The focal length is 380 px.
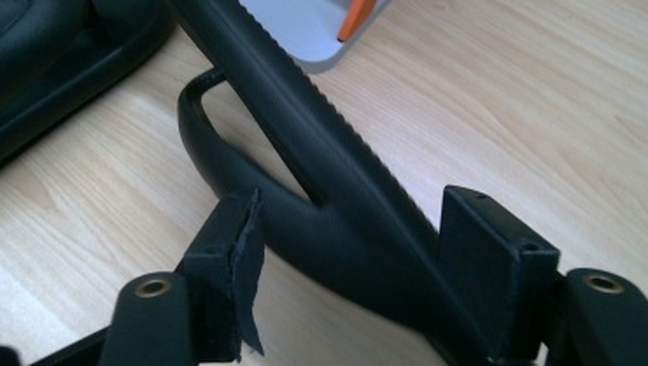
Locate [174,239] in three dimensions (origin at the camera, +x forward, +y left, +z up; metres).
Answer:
(0.223, 0.088, -0.033)

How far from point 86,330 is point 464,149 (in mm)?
254

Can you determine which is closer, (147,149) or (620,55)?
(147,149)

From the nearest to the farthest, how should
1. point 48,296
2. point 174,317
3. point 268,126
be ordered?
point 174,317, point 268,126, point 48,296

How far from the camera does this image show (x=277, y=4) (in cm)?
28.7

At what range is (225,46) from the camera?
0.153m

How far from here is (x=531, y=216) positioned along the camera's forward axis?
248mm

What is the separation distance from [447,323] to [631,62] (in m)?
0.309

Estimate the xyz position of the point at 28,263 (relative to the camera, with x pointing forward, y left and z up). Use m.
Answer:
(0.211, 0.167, -0.046)

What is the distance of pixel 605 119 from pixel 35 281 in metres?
0.389

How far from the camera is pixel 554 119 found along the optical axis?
279 millimetres

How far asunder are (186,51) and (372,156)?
0.198 m

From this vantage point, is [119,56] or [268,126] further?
[119,56]

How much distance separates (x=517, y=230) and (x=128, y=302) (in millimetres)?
76

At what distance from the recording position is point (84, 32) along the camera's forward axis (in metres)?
0.247

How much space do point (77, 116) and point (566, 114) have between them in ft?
1.128

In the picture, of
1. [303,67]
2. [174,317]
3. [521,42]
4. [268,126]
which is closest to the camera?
[174,317]

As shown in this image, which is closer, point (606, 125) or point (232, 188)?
point (232, 188)

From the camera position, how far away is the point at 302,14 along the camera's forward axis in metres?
0.285

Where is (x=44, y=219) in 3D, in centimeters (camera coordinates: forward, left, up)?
(22.1, 16.5, -2.2)

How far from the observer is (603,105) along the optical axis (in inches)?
11.34

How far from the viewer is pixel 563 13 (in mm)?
323

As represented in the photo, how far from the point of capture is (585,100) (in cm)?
28.9
